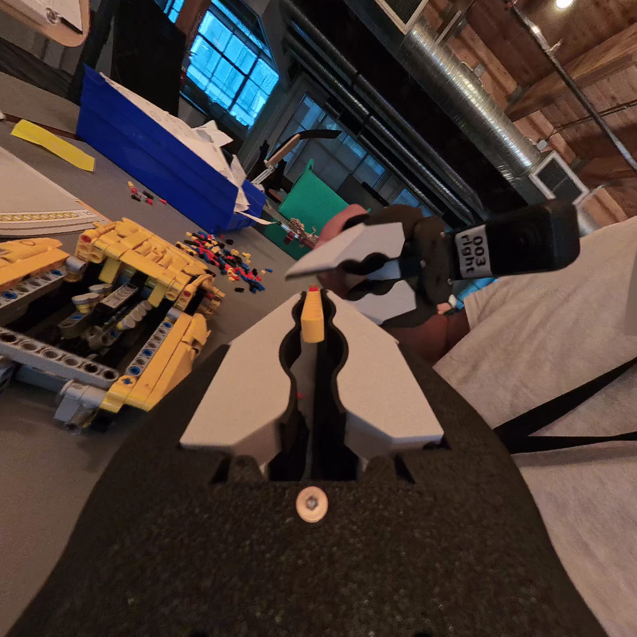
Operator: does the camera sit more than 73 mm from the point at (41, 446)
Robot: Yes.
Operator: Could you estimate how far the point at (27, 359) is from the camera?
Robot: About 117 mm.
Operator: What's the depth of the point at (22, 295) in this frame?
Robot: About 134 mm.
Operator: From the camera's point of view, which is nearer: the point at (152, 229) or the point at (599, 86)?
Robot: The point at (152, 229).
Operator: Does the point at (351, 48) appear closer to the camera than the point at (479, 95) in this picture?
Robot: No.
